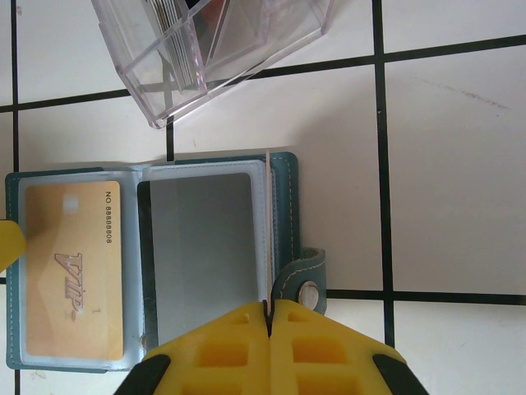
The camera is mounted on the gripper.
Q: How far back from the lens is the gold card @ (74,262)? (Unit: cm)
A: 15.9
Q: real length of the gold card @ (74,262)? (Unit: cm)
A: 8.6
